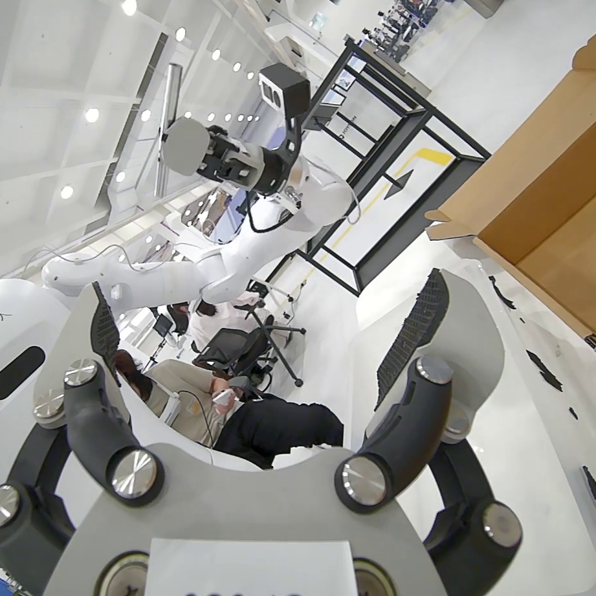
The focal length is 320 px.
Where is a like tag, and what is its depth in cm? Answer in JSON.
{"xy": [252, 580], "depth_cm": 4.6}
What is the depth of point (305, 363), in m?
2.592
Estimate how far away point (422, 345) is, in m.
0.082
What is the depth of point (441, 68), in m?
3.953
